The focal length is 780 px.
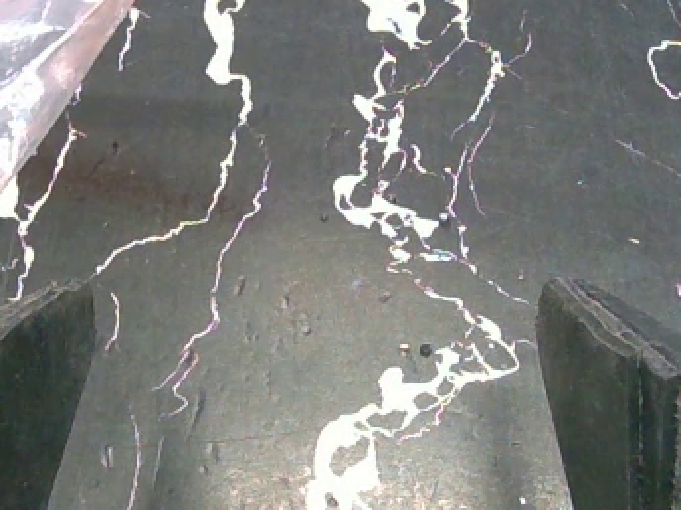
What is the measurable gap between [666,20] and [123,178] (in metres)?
0.17

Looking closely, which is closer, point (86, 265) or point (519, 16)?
point (86, 265)

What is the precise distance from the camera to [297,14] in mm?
245

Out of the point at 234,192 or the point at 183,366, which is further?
the point at 234,192

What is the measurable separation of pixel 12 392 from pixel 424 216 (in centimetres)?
12.8

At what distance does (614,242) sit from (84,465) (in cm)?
14.6

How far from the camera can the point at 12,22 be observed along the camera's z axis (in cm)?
16.7

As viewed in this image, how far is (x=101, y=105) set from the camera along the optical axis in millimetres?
233

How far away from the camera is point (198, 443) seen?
190 millimetres

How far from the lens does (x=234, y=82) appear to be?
0.771 feet

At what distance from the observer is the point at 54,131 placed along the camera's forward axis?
0.23 meters

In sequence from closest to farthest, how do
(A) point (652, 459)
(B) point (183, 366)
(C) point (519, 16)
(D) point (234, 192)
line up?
(A) point (652, 459)
(B) point (183, 366)
(D) point (234, 192)
(C) point (519, 16)

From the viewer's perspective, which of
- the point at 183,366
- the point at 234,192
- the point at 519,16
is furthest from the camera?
the point at 519,16

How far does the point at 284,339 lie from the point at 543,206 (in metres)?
0.08

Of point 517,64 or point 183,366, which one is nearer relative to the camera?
point 183,366

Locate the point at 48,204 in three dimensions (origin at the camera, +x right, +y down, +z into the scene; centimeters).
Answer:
(-8.2, -1.4, 22.0)

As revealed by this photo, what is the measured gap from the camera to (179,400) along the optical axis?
0.639ft

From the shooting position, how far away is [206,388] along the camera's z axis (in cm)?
19.6

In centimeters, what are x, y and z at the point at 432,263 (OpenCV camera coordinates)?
(2.4, 0.2, 20.7)

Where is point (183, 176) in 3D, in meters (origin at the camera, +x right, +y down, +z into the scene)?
(-0.045, -0.022, 0.222)

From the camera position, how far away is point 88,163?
225mm

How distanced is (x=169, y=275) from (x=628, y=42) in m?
0.15
